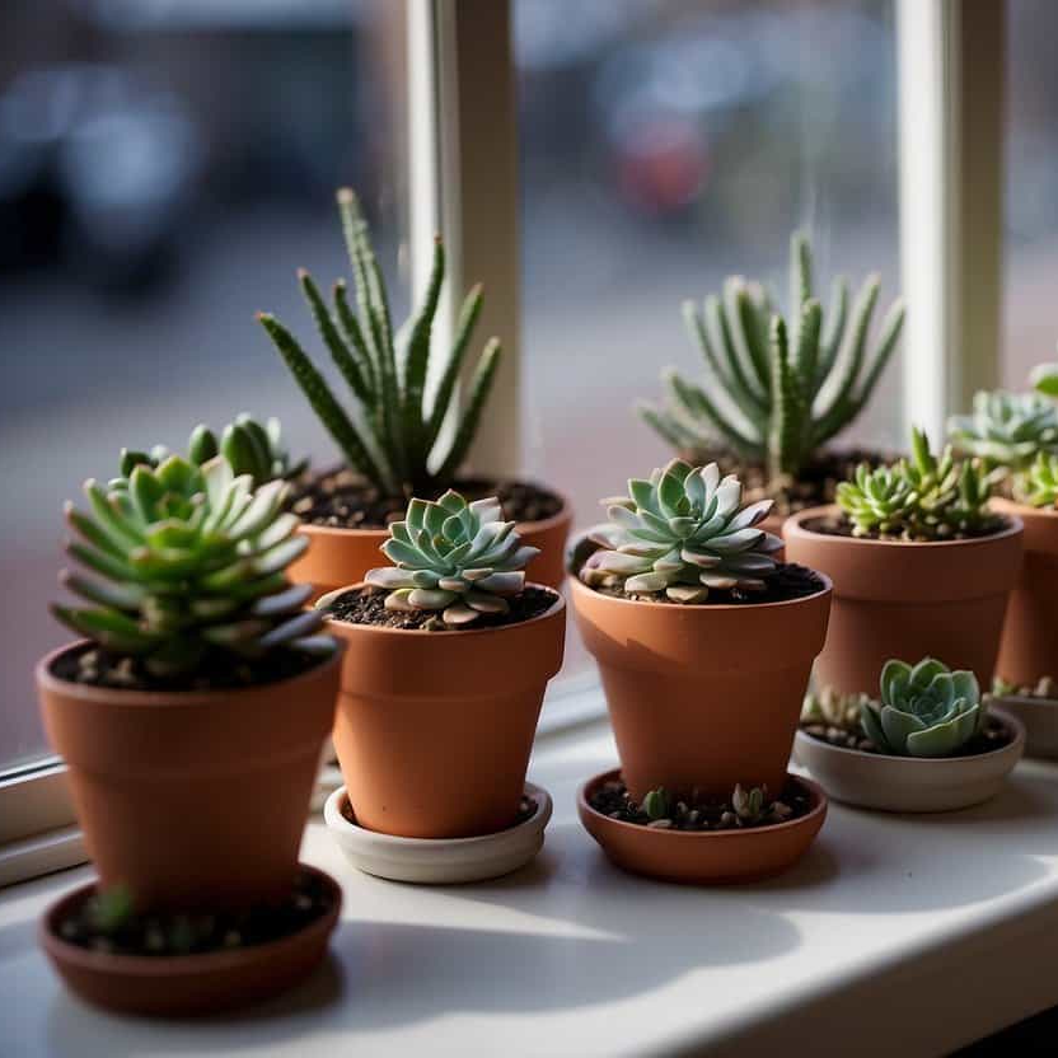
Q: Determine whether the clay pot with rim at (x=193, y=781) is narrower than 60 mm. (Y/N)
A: N
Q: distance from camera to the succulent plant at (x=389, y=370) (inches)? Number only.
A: 42.1
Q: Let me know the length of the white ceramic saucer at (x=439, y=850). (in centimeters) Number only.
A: 8.0
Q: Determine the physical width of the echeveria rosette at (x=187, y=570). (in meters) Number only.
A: 0.092
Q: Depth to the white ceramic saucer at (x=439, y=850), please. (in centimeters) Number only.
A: 96.2
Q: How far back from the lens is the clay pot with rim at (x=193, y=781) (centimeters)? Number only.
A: 85.2
